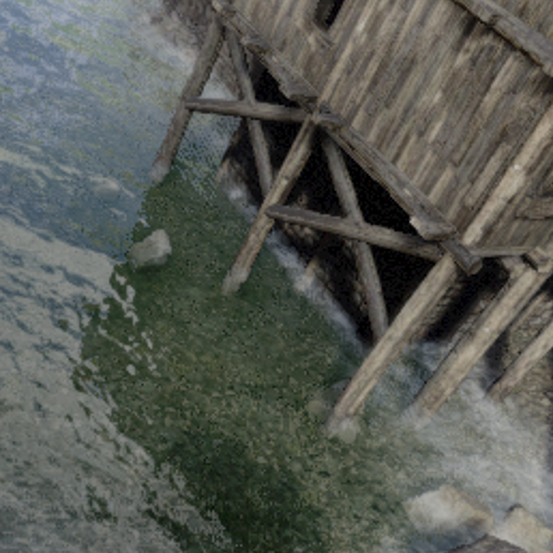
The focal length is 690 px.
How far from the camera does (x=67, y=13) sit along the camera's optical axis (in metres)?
27.7

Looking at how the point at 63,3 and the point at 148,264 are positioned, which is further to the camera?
the point at 63,3

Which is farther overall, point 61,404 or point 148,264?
point 148,264

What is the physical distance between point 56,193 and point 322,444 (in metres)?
9.27

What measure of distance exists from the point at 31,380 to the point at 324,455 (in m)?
5.82

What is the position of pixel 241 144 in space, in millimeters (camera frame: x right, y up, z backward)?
(-1119, 3534, -20746)

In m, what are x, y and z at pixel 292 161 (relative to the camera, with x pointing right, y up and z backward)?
(0.26, 2.27, -15.49)

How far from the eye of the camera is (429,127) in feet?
42.2

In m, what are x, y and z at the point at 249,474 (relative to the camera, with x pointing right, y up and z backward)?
(-0.50, -3.64, -12.12)

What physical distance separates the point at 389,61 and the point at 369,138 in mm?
1303

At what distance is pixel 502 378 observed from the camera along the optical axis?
640 inches

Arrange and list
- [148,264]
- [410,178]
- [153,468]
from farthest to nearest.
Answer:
1. [148,264]
2. [410,178]
3. [153,468]

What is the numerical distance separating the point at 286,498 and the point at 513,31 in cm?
821

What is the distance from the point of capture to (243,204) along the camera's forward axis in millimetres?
20518

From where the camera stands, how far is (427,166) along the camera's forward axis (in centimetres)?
1285

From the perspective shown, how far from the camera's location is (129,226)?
57.6 feet

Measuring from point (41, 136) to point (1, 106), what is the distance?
154cm

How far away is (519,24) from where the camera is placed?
11.7 m

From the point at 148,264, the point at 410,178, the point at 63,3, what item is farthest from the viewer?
the point at 63,3

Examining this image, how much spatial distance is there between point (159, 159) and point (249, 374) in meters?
7.79

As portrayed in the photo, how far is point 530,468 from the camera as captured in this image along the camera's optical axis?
1503 centimetres

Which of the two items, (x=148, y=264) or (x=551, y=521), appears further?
(x=148, y=264)

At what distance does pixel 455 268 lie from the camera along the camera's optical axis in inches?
481
